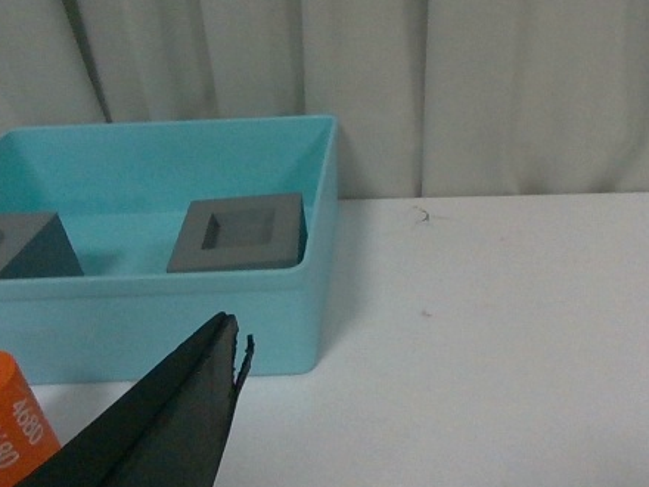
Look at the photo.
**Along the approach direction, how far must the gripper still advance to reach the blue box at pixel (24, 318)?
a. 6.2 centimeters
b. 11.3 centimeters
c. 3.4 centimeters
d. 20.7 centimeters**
d.

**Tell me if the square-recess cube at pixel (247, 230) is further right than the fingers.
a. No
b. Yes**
a.

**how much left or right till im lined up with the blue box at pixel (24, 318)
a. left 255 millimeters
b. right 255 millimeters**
a.

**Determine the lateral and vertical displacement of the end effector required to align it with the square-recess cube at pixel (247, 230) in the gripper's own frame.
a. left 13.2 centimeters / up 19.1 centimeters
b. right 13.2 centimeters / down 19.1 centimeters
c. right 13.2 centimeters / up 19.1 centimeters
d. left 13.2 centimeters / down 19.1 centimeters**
d.

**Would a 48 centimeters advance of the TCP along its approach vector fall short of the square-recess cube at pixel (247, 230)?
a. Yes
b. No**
b.

